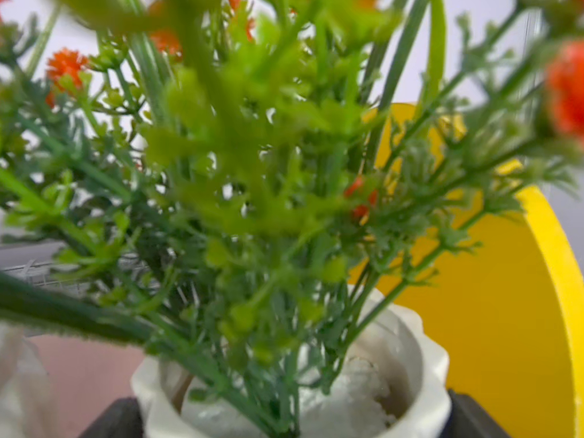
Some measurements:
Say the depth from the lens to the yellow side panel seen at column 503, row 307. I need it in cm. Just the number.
14.3
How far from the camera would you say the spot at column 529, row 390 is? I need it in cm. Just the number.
13.7
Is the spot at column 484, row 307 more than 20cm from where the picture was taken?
No.
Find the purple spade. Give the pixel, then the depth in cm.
No purple spade visible.
